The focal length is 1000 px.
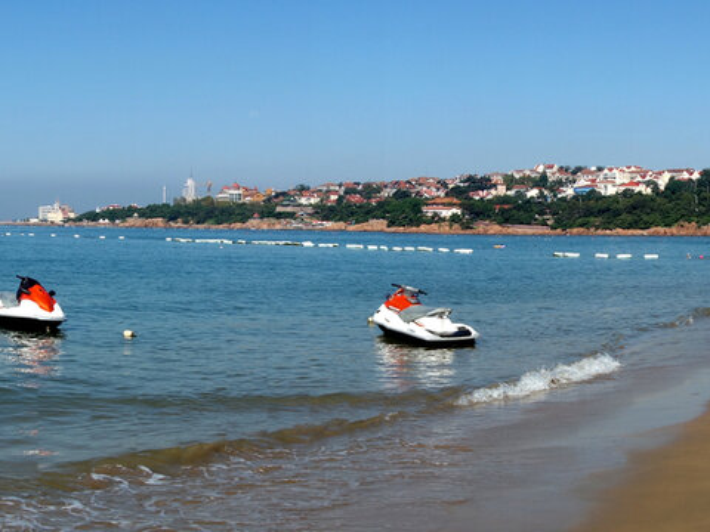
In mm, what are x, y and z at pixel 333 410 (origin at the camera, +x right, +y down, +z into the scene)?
(-331, 2118, 14899)

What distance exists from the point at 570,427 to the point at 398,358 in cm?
797

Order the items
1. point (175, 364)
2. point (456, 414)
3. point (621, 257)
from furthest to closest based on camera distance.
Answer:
point (621, 257) > point (175, 364) > point (456, 414)

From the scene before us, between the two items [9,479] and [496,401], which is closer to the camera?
[9,479]

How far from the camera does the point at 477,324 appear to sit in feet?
94.5

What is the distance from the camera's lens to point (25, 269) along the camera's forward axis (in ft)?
189

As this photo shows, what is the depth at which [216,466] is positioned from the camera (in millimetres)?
11096

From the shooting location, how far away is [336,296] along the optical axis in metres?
38.9

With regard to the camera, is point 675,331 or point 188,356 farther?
point 675,331

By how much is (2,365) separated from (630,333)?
15.7 meters

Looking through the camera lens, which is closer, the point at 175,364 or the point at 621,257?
the point at 175,364

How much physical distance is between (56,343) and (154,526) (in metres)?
14.7

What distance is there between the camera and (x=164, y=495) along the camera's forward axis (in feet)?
31.8

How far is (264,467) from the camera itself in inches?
435

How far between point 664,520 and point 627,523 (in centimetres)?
28

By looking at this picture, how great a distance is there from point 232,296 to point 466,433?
25209 millimetres

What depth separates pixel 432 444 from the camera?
1222 centimetres

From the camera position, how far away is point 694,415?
13.4 metres

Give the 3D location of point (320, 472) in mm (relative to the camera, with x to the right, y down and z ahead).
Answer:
(-380, 2202, 10806)

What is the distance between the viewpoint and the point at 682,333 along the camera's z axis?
25.8 metres

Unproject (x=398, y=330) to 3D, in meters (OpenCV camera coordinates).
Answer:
(0.92, 1.42, 22.67)

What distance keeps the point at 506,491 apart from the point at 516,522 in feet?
3.70

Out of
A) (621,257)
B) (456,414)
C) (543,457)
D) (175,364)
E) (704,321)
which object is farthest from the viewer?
(621,257)
